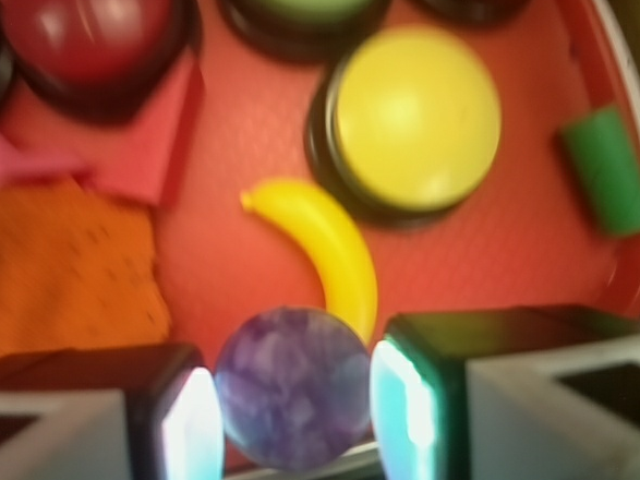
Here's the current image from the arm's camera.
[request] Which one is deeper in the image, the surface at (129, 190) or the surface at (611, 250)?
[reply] surface at (611, 250)
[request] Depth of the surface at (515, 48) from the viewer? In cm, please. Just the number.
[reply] 19.3
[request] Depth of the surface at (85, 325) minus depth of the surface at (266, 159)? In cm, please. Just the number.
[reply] -4.9
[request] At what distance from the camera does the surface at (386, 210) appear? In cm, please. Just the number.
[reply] 15.8
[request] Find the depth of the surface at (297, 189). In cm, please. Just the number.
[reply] 16.0
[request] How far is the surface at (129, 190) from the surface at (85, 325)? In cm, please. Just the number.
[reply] 5.4
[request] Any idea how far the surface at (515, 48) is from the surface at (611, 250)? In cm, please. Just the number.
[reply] 12.5
